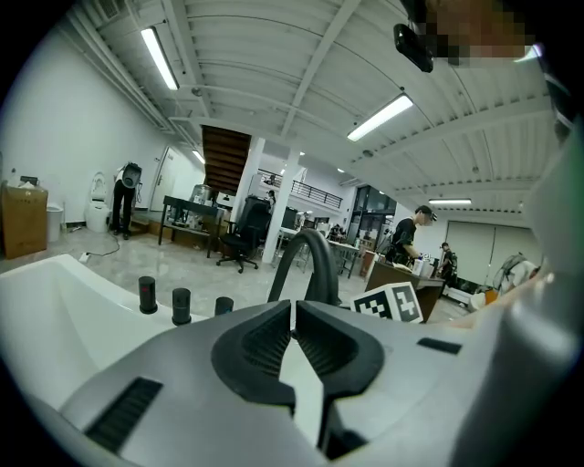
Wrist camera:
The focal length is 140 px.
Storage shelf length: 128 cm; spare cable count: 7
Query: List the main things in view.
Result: Gripper, white basin, black knobs, patterned cube, office chair, desks, people, cardboard box
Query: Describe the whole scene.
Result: A wide-angle view shows a gripper in front of a white basin with black cylindrical pieces on its rim and a black curved object behind it. Beyond is a large, bright workshop or office with desks, an office chair, a cardboard box and a few people. Long ceiling lights hang under a white ribbed ceiling.
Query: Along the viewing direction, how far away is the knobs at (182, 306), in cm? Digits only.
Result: 25
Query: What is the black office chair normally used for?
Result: It is used for sitting, usually at a desk.
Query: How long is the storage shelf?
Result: 128 cm
